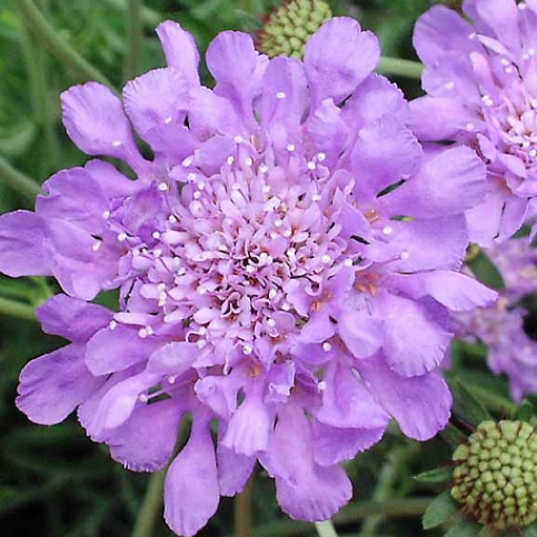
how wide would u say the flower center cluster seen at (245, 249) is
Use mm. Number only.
26

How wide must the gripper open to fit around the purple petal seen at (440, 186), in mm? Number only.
8

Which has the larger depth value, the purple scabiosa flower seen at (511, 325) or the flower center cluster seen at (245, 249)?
purple scabiosa flower

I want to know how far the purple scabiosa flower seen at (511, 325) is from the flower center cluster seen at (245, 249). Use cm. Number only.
7.5

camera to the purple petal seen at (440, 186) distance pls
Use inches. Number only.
9.1

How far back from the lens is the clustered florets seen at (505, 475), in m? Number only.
0.250

